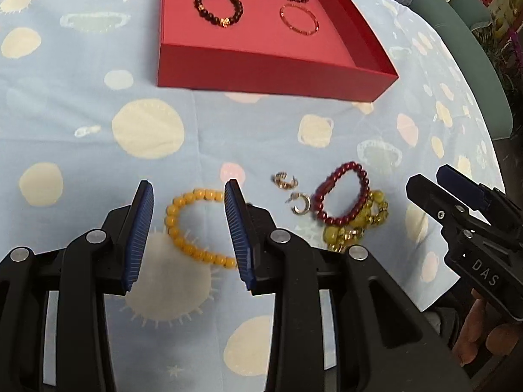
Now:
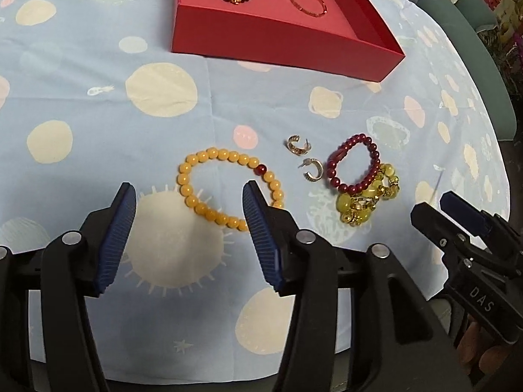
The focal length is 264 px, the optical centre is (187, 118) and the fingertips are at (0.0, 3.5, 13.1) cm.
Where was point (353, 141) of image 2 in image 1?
[342, 170]
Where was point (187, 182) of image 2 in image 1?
[174, 224]
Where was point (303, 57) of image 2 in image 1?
[293, 85]
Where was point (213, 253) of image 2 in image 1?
[201, 289]
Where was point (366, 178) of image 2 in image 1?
[354, 209]
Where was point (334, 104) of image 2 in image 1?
[324, 132]
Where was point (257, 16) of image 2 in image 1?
[244, 51]
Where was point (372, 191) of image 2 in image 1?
[359, 221]
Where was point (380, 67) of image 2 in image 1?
[372, 88]
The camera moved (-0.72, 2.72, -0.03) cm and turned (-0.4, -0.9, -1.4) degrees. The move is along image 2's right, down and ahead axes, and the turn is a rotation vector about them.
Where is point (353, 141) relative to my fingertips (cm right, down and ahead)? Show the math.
Match in image 1: (342, 170)
Lens distortion: too large to triangulate
Estimated depth ≈ 19.3 cm
Right of the camera ≈ 14.2 cm
Down from the camera ≈ 2.0 cm
Offset = (right, down, depth) - fingertips = (14.2, 2.0, 19.3) - (0.0, 3.5, 13.1) = (14.2, -1.5, 6.2) cm
Would the fingertips close on that exact spot? no
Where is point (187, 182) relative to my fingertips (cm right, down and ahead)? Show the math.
Match in image 1: (174, 224)
Lens distortion: too large to triangulate
Estimated depth ≈ 16.2 cm
Right of the camera = (x - centre x) · depth / focal length = (187 - 187) · 16.2 / 264 = 0.0 cm
Down from the camera = (y - centre y) · depth / focal length = (182 - 118) · 16.2 / 264 = 3.9 cm
Offset = (right, down, depth) - fingertips = (0.0, 3.9, 16.2) - (0.0, 3.5, 13.1) = (0.0, 0.4, 3.1) cm
Would the fingertips close on that exact spot? no
